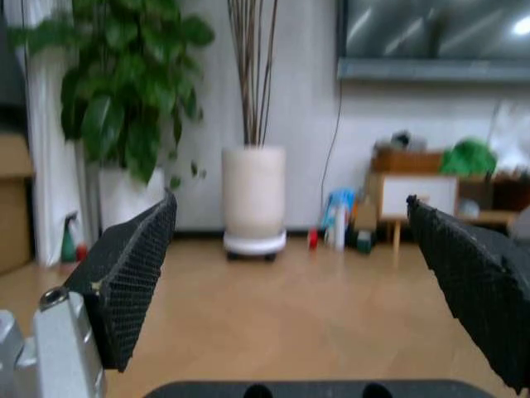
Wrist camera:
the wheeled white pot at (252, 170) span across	0.36 meters
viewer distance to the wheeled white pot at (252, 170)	1.52 meters
